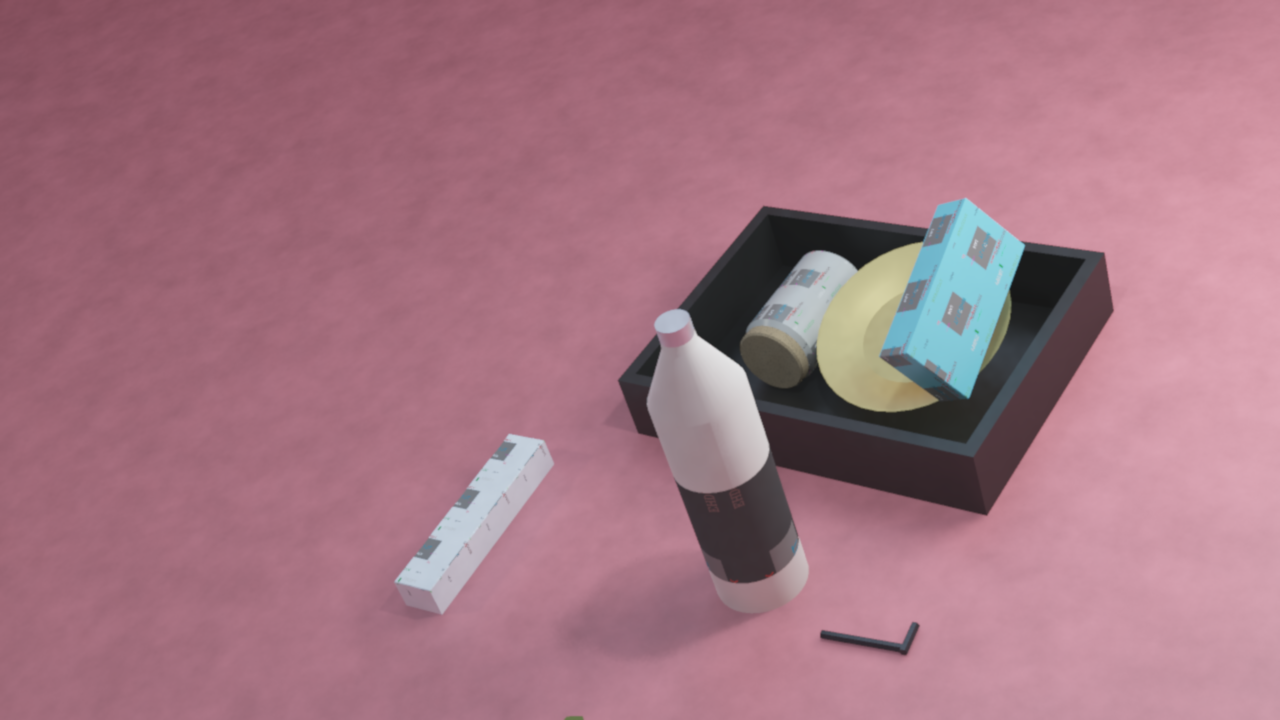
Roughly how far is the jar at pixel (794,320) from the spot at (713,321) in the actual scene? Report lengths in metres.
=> 0.14 m
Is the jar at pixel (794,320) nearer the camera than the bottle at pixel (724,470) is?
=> Nope
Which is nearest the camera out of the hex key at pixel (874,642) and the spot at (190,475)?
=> The hex key at pixel (874,642)
